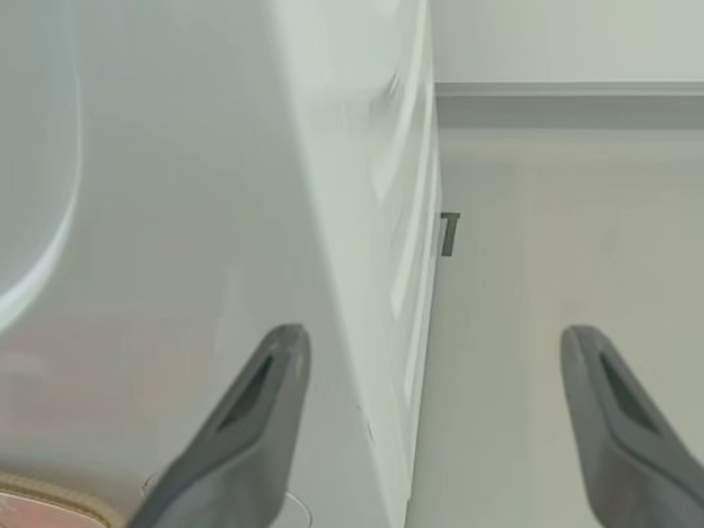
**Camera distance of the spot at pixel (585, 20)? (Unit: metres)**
About 0.753 metres.

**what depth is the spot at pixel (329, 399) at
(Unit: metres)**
It's 0.313 metres away.

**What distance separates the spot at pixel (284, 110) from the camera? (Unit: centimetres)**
Approximately 20.9 centimetres.

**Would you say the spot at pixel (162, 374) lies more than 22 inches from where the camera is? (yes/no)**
no

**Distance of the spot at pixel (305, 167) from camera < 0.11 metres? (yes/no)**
no

